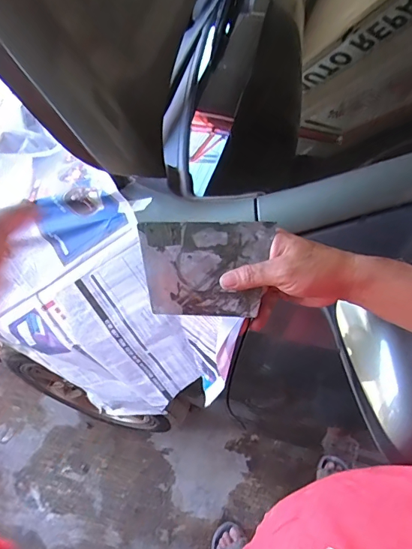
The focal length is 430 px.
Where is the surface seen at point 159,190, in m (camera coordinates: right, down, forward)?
(-0.075, -0.133, 0.698)

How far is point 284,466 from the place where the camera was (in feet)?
4.457

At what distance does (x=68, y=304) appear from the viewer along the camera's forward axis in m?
0.782

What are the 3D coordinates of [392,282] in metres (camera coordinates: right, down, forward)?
(0.181, 0.009, 0.421)

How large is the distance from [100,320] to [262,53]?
1.195 m

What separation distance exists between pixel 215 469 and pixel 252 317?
1.081 metres

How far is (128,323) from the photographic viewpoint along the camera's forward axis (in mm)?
768

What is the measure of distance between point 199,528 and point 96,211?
1044mm

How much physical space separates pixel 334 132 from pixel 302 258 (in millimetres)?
1066

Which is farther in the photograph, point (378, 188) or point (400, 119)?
point (400, 119)

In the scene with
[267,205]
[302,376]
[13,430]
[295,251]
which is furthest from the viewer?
[13,430]

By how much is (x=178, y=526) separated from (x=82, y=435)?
41.8 centimetres

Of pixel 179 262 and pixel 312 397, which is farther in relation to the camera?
pixel 312 397

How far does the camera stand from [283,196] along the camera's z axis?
0.625 meters

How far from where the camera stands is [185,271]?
1.505ft

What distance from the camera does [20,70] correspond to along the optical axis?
0.545 metres

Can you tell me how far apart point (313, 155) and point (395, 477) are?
1123mm

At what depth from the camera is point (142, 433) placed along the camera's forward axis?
138.0 centimetres

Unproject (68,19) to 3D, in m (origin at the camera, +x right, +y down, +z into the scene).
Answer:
(-0.188, -0.347, 0.606)

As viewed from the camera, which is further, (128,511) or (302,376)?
(128,511)

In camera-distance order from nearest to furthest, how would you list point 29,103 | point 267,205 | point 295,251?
point 295,251 < point 29,103 < point 267,205

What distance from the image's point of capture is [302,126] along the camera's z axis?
4.556 ft

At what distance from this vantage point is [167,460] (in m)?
1.359
